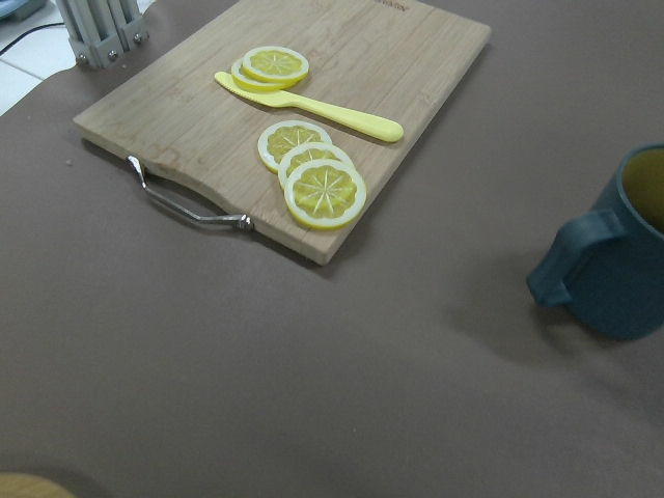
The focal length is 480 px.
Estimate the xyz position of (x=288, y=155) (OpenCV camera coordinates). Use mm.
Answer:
(-32, -72, 359)

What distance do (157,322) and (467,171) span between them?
262 mm

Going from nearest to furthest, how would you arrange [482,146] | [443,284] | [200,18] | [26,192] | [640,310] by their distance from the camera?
[640,310] < [443,284] < [26,192] < [482,146] < [200,18]

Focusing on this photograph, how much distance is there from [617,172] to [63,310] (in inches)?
13.49

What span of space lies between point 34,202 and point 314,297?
222 millimetres

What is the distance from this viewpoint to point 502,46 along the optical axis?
498 millimetres

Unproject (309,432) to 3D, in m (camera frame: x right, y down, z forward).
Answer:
(-0.013, 0.101, 0.272)

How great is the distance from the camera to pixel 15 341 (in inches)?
11.62

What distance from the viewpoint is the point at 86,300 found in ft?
1.03

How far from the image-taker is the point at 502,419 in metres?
0.28

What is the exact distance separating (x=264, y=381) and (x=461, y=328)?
0.13 metres

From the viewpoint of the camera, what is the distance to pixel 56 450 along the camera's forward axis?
0.854 feet

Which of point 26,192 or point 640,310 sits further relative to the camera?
point 26,192

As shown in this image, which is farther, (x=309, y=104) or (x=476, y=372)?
(x=309, y=104)

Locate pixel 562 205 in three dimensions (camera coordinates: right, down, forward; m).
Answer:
(0.180, -0.036, 0.376)

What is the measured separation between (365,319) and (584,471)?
0.15m

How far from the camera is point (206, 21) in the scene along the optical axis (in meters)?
0.49

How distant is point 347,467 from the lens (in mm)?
262

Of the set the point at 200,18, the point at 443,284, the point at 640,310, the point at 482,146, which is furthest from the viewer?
the point at 200,18

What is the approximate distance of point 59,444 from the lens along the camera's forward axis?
262 millimetres

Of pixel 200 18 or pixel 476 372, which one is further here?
pixel 200 18

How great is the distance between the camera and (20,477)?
0.797ft

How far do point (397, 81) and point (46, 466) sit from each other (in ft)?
1.25
